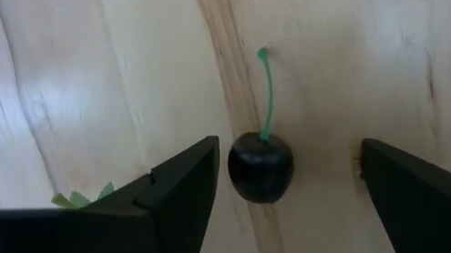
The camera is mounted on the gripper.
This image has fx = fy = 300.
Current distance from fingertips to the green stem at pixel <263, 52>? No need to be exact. From the fingertips, the distance to the green stem at pixel <263, 52> comes to 4cm.
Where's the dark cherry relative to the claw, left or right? For alignment with the dark cherry, the direction of travel is left.
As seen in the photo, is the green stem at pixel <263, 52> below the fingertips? No.
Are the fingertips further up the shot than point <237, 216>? Yes.
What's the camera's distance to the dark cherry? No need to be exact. The picture puts the dark cherry at a depth of 11cm.
